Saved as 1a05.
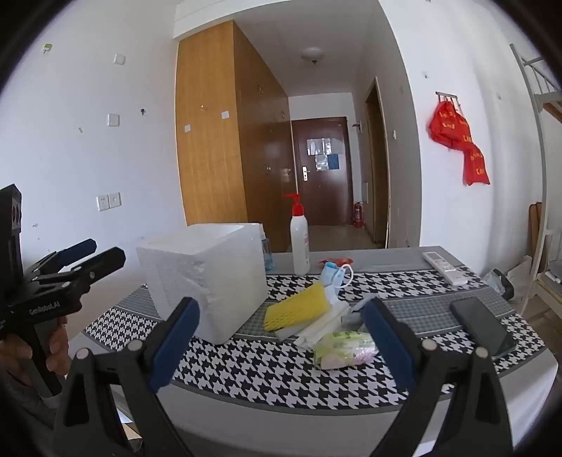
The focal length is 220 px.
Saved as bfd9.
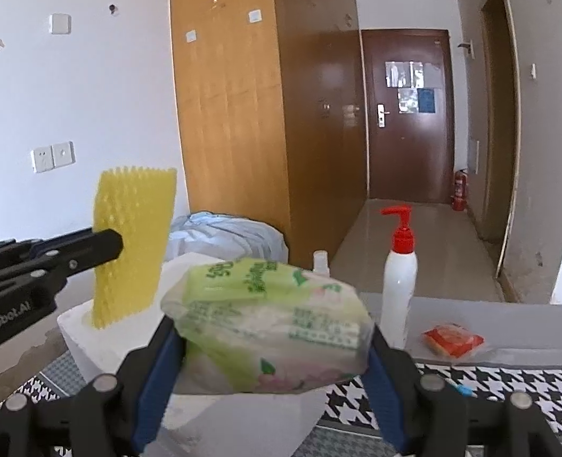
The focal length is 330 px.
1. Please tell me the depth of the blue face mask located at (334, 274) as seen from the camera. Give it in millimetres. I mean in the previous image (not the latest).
Measured from the camera, the blue face mask located at (334, 274) is 365 mm away.
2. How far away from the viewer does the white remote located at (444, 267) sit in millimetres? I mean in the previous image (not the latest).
The distance from the camera to the white remote located at (444, 267) is 414 mm.
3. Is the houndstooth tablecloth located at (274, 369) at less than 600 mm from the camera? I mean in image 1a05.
yes
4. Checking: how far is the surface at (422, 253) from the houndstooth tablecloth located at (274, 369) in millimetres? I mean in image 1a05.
The distance separating the surface at (422, 253) and the houndstooth tablecloth located at (274, 369) is roughly 516 mm.
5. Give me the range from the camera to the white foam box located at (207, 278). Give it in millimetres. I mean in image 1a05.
The photo places the white foam box located at (207, 278) at a depth of 280 mm.
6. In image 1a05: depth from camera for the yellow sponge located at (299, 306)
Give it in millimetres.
From where the picture was taken, the yellow sponge located at (299, 306) is about 345 mm away.
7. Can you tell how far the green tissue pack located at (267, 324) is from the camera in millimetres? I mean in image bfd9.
The green tissue pack located at (267, 324) sits 100 mm from the camera.
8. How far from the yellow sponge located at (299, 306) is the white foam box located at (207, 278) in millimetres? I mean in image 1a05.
The Euclidean distance from the white foam box located at (207, 278) to the yellow sponge located at (299, 306) measures 156 mm.
